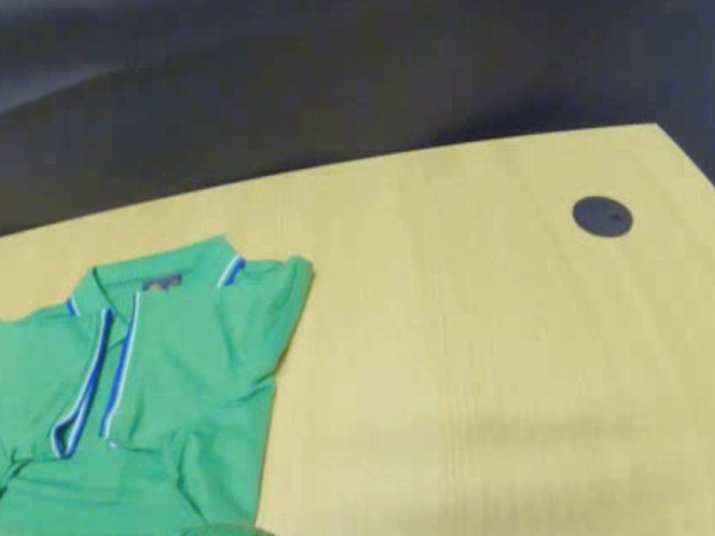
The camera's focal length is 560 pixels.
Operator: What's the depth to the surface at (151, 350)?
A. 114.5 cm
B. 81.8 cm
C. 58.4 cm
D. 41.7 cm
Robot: D
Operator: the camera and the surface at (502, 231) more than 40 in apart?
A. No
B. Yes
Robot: A
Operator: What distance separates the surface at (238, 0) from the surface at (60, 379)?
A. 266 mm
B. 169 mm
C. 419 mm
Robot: C
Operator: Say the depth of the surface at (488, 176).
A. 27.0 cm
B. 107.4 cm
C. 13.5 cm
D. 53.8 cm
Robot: D
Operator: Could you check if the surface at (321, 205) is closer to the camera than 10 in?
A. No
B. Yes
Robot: A
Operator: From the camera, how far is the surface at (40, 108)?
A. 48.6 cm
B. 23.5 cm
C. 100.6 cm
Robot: A
